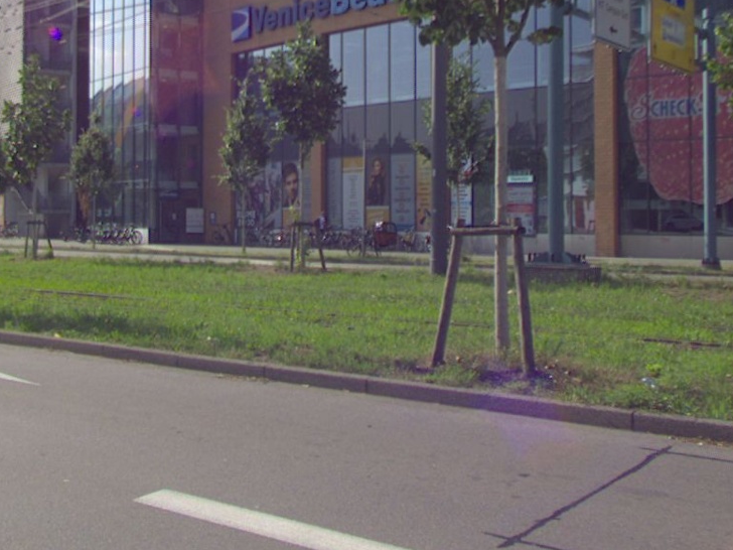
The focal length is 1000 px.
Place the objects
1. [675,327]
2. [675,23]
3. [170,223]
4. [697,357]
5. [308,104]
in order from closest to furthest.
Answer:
1. [697,357]
2. [675,327]
3. [308,104]
4. [675,23]
5. [170,223]

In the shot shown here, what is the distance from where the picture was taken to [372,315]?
16333 mm

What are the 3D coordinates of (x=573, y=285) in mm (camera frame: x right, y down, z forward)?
(4098, 159, 21363)

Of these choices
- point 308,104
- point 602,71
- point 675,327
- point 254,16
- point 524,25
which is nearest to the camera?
point 524,25

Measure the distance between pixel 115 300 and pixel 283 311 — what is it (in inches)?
140

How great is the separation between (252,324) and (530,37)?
6.74m

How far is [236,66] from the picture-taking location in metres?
55.2

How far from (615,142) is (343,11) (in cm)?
1508

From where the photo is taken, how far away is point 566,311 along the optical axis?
17.5 metres

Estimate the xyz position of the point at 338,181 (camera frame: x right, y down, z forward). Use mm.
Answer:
(-1406, -4457, 49325)

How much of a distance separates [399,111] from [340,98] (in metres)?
22.3

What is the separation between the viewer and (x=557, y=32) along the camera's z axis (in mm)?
8484

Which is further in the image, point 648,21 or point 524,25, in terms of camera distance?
point 648,21

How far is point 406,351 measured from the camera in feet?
34.6

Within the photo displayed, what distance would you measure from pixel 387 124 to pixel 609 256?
1228 centimetres

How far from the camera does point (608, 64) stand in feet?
131

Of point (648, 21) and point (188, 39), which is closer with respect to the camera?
point (648, 21)

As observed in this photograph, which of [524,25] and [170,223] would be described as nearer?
[524,25]

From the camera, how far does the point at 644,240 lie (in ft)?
131

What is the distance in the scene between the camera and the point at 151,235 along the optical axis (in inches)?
2186

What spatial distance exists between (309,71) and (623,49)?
740 centimetres

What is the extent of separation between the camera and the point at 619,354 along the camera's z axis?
1098 cm

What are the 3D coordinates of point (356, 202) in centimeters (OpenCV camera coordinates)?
(-55, -336, 4862)
